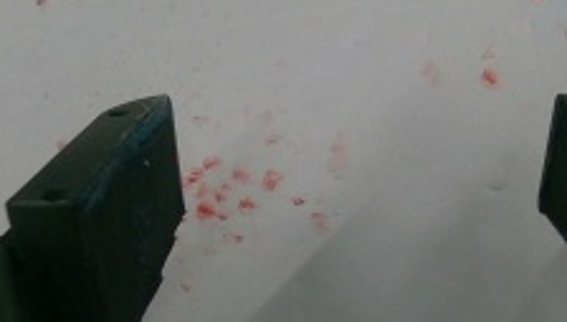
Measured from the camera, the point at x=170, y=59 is 16.4 cm away.
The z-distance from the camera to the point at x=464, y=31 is 14.1 cm.
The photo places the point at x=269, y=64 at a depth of 15.3 cm.
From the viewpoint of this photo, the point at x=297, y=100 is 14.5 cm away.
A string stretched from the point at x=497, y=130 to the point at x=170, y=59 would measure 9.4 cm.
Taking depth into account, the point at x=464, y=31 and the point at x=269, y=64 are 5.3 cm apart.
